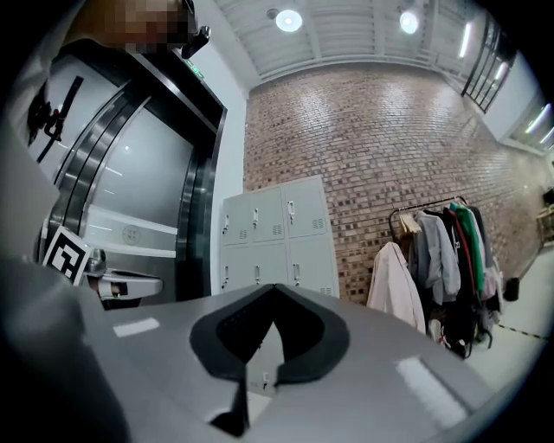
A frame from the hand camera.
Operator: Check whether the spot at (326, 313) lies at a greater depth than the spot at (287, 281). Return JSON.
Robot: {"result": false}
